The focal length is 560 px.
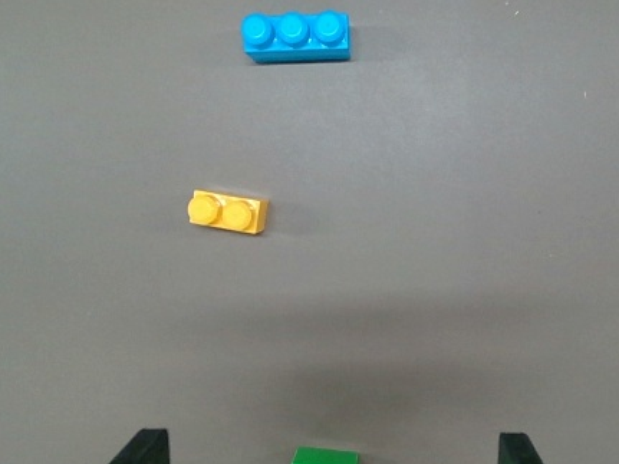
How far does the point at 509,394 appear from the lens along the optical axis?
0.539 meters

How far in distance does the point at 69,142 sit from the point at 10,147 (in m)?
0.060

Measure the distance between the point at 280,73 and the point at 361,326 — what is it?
0.259 meters

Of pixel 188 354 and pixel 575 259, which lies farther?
pixel 188 354

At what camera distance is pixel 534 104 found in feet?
1.687

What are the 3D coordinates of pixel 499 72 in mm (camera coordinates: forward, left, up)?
(516, -182, 153)

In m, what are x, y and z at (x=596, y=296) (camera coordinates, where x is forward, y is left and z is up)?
(0.520, -0.284, -0.064)

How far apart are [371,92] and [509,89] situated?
0.435ft

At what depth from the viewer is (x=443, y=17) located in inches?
20.45

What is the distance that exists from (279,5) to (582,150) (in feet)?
1.062

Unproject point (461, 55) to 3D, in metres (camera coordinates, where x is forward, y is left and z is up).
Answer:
(0.520, -0.146, 0.169)

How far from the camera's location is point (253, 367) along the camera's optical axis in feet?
1.871

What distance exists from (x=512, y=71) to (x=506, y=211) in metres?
0.135

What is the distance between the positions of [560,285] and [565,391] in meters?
0.109

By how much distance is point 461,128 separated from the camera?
1.723ft

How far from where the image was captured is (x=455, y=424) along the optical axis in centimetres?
54.8

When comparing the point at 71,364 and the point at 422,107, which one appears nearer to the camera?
the point at 422,107

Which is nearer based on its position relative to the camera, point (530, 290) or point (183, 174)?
point (530, 290)

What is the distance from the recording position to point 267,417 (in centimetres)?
57.3

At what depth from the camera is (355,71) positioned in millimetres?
534

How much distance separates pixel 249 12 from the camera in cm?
54.3
